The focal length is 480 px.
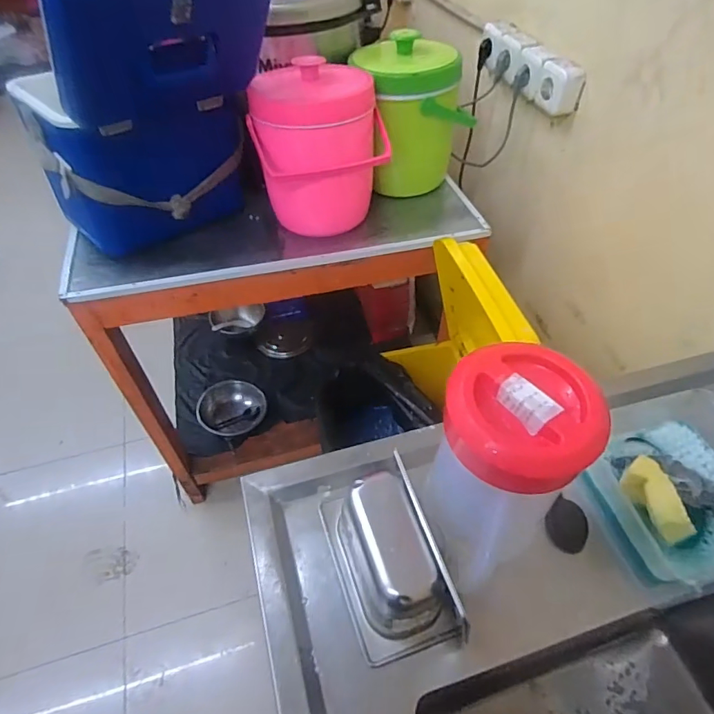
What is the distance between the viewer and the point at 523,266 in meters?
1.23

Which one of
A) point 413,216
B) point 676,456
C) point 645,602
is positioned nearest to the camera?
point 645,602

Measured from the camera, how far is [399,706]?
462mm

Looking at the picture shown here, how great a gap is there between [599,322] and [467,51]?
31.82 inches

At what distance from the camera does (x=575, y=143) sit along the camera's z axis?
963 millimetres

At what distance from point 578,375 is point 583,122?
0.75 meters

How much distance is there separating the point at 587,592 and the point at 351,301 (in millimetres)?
1192

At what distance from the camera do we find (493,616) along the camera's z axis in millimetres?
523

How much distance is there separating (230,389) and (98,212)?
0.74 meters

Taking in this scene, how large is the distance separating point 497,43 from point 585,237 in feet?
1.52

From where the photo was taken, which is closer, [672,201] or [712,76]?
[712,76]

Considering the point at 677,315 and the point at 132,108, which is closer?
the point at 132,108

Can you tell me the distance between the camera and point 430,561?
45.8 centimetres

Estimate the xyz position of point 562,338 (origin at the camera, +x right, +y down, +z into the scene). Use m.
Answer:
(0.486, -0.043, 1.138)

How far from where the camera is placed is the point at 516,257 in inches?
49.44

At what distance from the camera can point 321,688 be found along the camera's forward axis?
1.517 feet

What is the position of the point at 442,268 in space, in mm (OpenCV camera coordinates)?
(178, -182, 994)

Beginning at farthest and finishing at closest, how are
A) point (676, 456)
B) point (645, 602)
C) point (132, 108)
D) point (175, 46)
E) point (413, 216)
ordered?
point (413, 216) > point (132, 108) > point (175, 46) > point (676, 456) > point (645, 602)

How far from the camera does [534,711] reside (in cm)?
69.7

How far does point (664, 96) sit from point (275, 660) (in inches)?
36.86

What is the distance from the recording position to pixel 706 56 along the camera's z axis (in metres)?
0.67

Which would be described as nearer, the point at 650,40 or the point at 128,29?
the point at 128,29

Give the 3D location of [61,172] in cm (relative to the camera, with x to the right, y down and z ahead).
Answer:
(-45.6, -28.4, 74.2)
